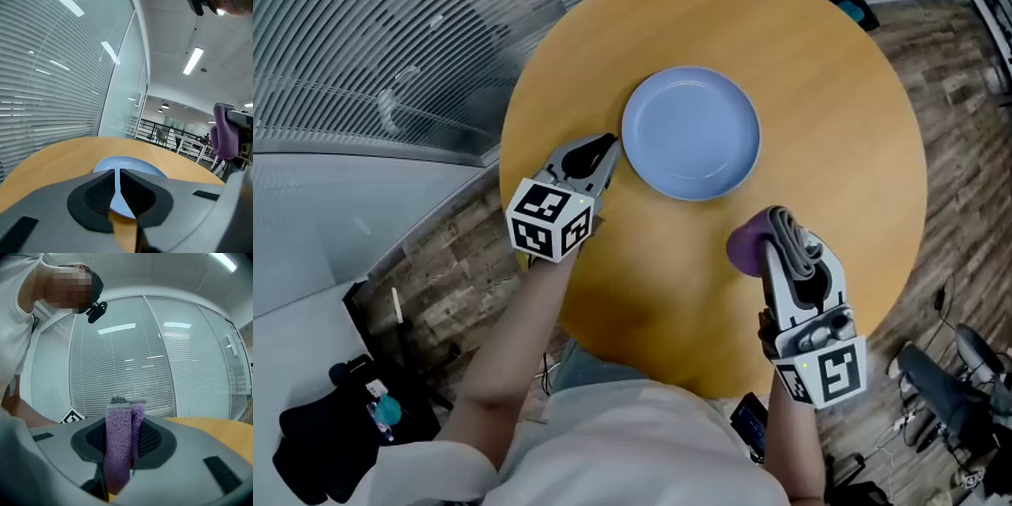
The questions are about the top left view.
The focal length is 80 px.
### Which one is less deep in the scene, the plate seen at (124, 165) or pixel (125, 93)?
Pretty sure it's the plate seen at (124, 165).

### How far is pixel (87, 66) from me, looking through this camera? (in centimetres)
Pixel (87, 66) sits about 39.7 cm away.

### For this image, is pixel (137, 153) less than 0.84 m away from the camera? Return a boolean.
true

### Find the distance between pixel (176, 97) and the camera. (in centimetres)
Pixel (176, 97) sits about 341.7 cm away.

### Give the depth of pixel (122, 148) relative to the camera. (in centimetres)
Approximately 51.8 cm.

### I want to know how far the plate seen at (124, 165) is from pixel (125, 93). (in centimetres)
I get 98.9 cm.

